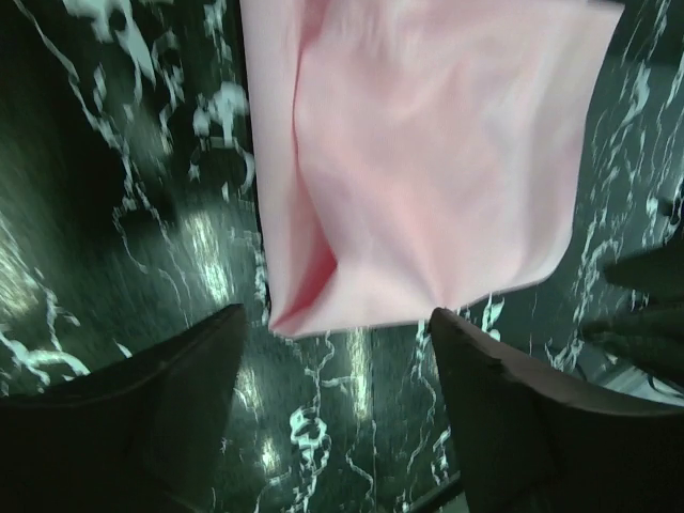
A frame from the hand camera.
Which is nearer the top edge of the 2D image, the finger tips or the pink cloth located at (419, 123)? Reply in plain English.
The pink cloth located at (419, 123) is nearer the top of the 2D image than the finger tips.

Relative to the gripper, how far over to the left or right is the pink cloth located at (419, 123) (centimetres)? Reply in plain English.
Compared with the fingertips, the pink cloth located at (419, 123) sits off to the side by 3.8 centimetres to the right.

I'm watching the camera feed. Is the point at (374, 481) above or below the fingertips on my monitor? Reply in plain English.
The point at (374, 481) appears below the fingertips in the picture.

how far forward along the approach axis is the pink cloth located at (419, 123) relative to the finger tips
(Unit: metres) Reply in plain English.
Looking down the gripper's axis, the fingertips are behind the pink cloth located at (419, 123) by 0.097 metres.

